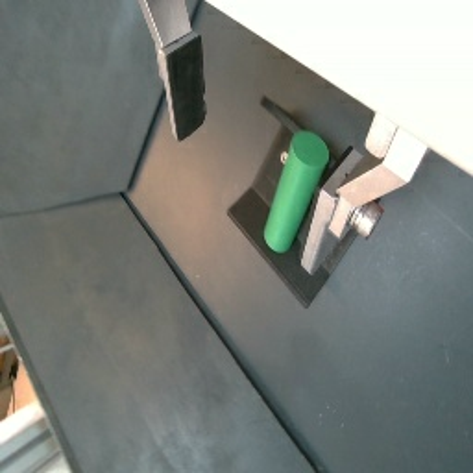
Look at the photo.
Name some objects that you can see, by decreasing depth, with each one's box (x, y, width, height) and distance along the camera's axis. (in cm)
black plastic holder: [229, 100, 128, 207]; 33.3 cm
green cylinder: [264, 131, 65, 122]; 23.2 cm

